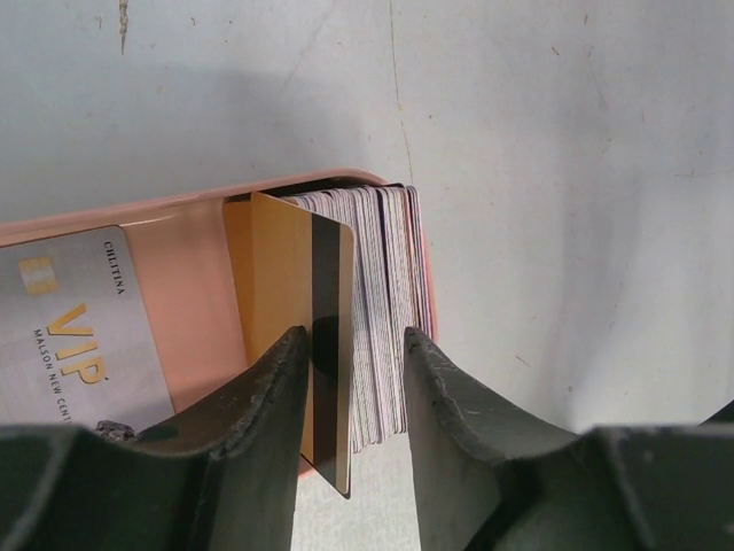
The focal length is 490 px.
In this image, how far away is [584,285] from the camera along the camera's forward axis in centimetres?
32.5

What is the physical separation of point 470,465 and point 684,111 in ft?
1.398

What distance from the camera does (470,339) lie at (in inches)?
10.63

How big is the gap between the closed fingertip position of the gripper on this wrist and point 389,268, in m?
0.027

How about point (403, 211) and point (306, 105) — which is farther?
point (306, 105)

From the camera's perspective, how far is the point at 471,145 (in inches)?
10.08

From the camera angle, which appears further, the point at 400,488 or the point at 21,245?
the point at 400,488

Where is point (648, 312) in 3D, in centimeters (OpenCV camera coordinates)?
(21.5, 2.8, 37.8)

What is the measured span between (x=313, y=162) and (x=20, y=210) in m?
0.106

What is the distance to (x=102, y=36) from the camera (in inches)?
6.23

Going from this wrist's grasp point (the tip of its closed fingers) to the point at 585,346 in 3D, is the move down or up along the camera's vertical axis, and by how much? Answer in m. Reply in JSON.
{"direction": "down", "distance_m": 0.029}

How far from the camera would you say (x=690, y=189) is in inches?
15.57

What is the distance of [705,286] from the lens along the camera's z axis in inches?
16.91

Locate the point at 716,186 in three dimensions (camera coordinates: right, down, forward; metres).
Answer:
(0.298, -0.076, 0.421)

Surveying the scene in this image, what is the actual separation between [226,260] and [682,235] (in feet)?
1.224

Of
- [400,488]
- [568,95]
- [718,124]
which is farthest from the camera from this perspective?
[718,124]

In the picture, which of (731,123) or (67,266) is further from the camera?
(731,123)

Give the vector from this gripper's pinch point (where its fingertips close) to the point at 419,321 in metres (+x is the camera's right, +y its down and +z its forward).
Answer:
(0.021, -0.002, 0.020)

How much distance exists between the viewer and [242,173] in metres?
0.189

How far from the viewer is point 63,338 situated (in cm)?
16.0

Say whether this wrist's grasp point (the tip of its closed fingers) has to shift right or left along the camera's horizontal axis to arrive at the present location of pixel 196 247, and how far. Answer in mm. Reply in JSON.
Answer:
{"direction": "left", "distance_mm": 59}

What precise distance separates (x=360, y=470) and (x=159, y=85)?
0.615 feet

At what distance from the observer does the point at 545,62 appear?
11.09 inches

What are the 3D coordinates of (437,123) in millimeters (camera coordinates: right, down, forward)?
(34, -75, 242)

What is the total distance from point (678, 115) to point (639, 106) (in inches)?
2.21

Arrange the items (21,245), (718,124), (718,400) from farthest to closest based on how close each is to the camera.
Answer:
(718,400) > (718,124) > (21,245)

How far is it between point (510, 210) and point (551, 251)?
0.045 meters
